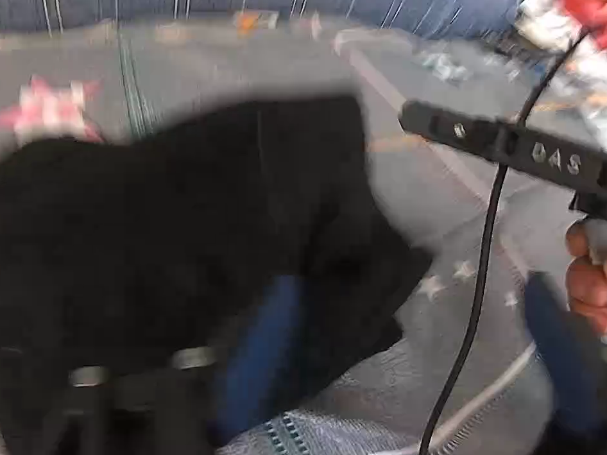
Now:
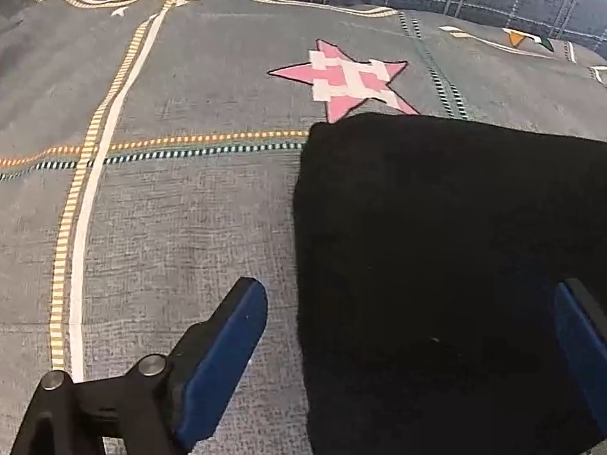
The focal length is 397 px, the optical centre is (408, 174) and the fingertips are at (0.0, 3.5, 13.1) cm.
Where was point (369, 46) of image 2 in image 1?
[75, 69]
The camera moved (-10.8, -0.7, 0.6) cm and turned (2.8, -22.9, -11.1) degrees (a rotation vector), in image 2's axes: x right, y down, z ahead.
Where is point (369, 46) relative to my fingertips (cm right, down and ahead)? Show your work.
Match in image 1: (75, 69)
Lens distortion: too large to triangulate
Depth by eye ≈ 31.2 cm
Right of the camera ≈ -3.2 cm
Down from the camera ≈ -10.4 cm
From the fingertips = (right, down, depth) − fingertips = (-3.2, -10.4, 31.2) − (0.0, 3.5, 13.1) = (-3.2, -13.9, 18.1) cm
Between the fingers? no
